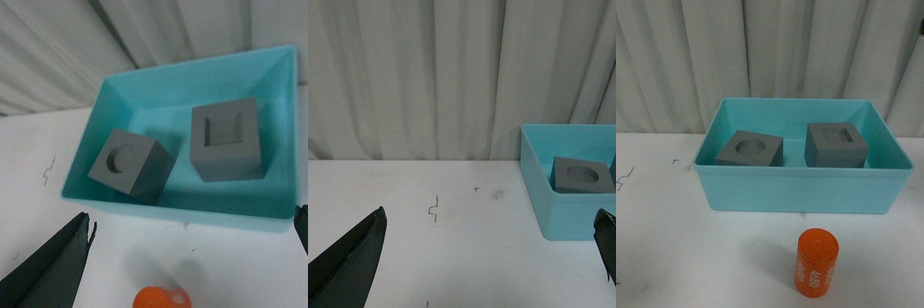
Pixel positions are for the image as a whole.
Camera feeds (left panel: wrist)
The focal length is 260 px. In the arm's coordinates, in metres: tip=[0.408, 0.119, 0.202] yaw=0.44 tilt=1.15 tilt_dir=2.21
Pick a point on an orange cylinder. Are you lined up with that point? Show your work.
Orange cylinder: pixel (162, 298)
Where the gripper would land if lowered vertically: (254, 289)
Error right in the image ≈ -0.093 m
Error up in the image ≈ -0.014 m
Image right, in the arm's axes = (cos(yaw), sin(yaw)) = (cos(0.44), sin(0.44)) = (0.905, 0.426)
Image up, in the arm's axes = (-sin(yaw), cos(yaw)) = (-0.426, 0.905)
Move = error right * image right + error up * image up = -0.093 * (0.905, 0.426) + (-0.014) * (-0.426, 0.905) = (-0.078, -0.052) m
Target = tip + move = (0.408, 0.119) + (-0.078, -0.052) = (0.330, 0.067) m
Distance to move = sqrt((-0.078)^2 + (-0.052)^2) = 0.094 m
Lined up (within 0.02 m)? 0.094 >= 0.02, so no
